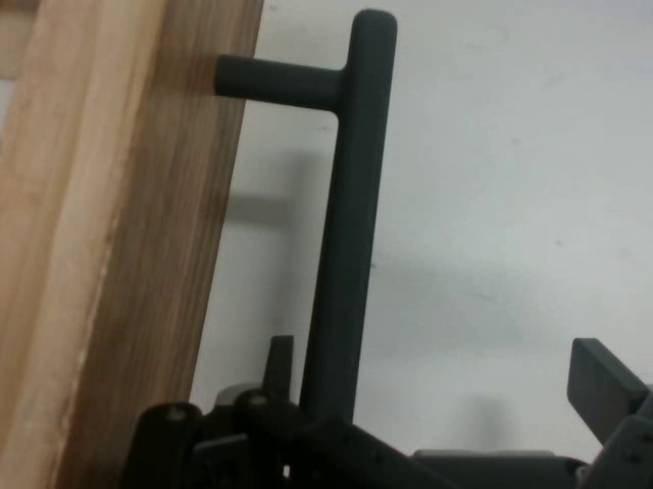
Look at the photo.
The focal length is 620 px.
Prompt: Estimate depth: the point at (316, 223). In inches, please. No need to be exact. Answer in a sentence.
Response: The distance from the camera to the point at (316, 223) is 11 in.

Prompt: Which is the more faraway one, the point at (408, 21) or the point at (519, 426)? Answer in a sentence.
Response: Of the point at (408, 21) and the point at (519, 426), the one farther from the camera is the point at (408, 21).

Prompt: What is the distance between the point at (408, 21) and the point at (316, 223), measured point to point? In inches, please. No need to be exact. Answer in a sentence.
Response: Going straight from the point at (408, 21) to the point at (316, 223) covers 4 in.

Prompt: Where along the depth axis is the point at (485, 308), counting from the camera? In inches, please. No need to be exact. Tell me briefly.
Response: The point at (485, 308) sits 10 in from the camera.

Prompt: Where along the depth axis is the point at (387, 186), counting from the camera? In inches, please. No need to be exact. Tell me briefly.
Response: The depth of the point at (387, 186) is 11 in.

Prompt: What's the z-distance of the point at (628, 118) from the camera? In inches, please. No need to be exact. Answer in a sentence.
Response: The distance from the camera to the point at (628, 118) is 11 in.

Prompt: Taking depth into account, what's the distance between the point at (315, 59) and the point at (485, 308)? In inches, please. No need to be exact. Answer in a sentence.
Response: The real-world distance between the point at (315, 59) and the point at (485, 308) is approximately 5 in.

